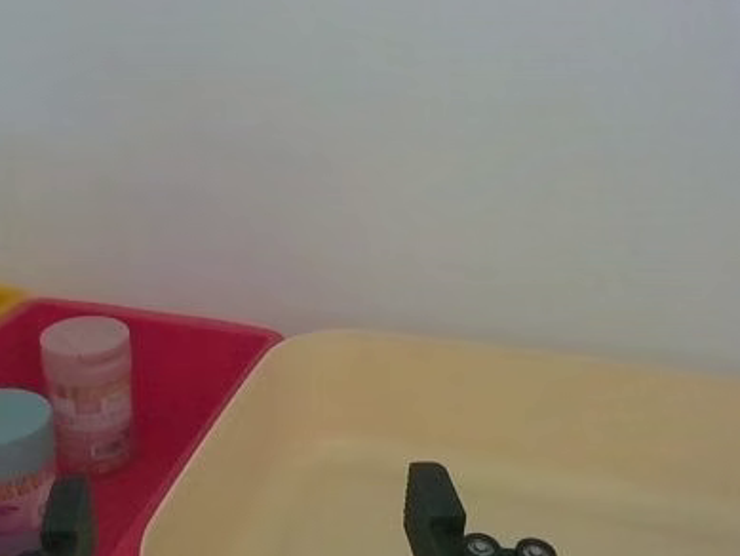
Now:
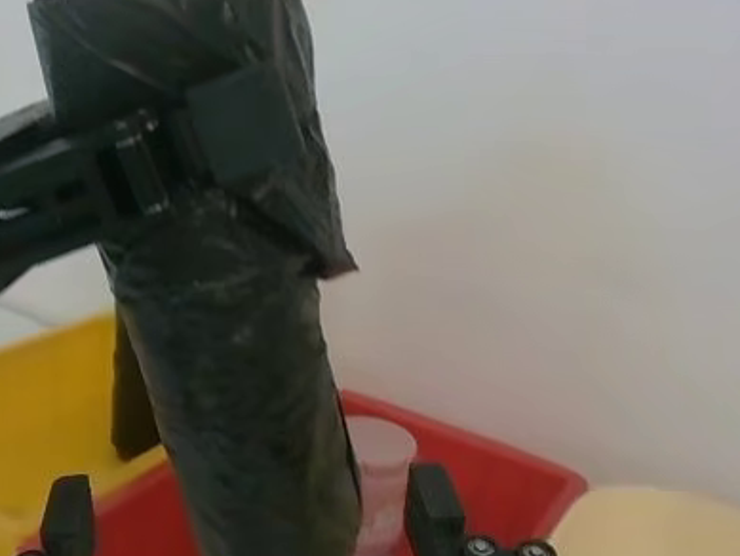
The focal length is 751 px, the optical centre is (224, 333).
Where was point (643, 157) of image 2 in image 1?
[282, 44]
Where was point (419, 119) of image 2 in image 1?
[90, 32]
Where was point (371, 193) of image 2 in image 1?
[62, 110]
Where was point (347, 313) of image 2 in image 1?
[63, 231]
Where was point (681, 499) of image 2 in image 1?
[355, 335]
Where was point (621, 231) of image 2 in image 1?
[277, 114]
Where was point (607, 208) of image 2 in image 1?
[263, 95]
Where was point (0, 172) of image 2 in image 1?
moved
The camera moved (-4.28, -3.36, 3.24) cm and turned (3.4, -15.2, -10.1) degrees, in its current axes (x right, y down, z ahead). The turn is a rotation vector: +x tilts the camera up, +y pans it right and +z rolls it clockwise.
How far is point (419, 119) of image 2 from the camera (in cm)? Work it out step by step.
Same point in image 1: (90, 32)
Lens distortion: small
With the camera's turn undone = (90, 32) rotated by (-3.4, 15.2, 10.1) degrees = (340, 82)
Disparity in x = 340 - 419 = -79 px
Pixels from centre = 340 - 224 = 116 px
Depth = (focal length * move right - pixels from centre * move ahead) / disparity = (751 * (-4.28) - 116 * 3.24) / (-79) = (-3214.28 - 375.84) / (-79) = -3590.12 / (-79) = 45.4 cm
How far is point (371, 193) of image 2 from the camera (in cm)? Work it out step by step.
Same point in image 1: (62, 110)
Lens distortion: small
With the camera's turn undone = (62, 110) rotated by (-3.4, 15.2, 10.1) degrees = (300, 154)
Disparity in x = 300 - 371 = -71 px
Pixels from centre = 300 - 224 = 76 px
Depth = (focal length * move right - pixels from centre * move ahead) / disparity = (751 * (-4.28) - 76 * 3.24) / (-71) = (-3214.28 - 246.24) / (-71) = -3460.52 / (-71) = 48.7 cm
